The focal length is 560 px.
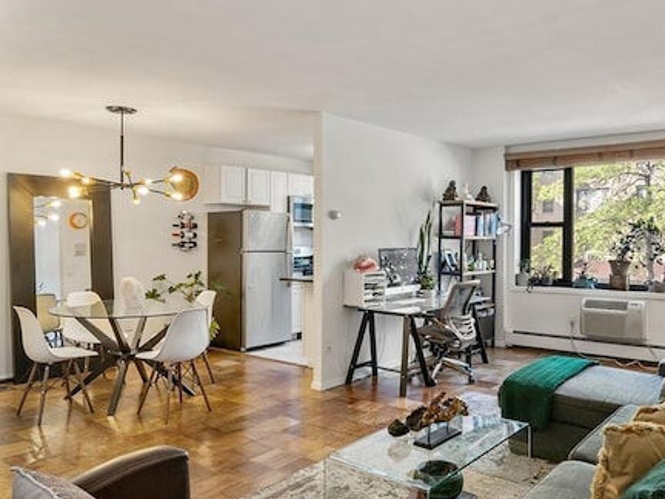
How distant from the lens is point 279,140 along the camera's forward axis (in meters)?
6.46

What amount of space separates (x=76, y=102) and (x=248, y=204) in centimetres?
251

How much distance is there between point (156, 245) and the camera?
649cm

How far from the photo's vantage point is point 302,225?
7.42 meters

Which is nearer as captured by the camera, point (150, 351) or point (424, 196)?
point (150, 351)

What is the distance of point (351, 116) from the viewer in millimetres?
5063

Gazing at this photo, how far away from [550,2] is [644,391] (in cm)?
214

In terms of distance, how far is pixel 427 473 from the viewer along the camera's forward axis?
2349mm

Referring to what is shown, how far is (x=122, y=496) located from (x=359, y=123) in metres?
4.12

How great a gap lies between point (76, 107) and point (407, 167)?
3.10 meters

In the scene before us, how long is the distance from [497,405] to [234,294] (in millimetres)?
4005

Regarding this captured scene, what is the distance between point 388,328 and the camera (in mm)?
5665

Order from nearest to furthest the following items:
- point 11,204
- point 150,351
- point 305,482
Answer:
point 305,482
point 150,351
point 11,204

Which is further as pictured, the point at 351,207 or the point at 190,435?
the point at 351,207

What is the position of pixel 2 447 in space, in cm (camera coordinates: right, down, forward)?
(-206, 124, 366)

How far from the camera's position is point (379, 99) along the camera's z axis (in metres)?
4.44

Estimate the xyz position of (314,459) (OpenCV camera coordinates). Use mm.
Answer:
(-100, 1252, 3311)

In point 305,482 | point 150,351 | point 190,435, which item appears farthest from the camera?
point 150,351

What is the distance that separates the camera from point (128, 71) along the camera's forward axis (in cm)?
384

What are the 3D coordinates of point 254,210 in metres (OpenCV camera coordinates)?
(-0.95, -0.49, 7.10)

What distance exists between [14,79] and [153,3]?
1949mm

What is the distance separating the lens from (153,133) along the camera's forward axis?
20.0 feet

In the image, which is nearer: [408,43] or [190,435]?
[408,43]
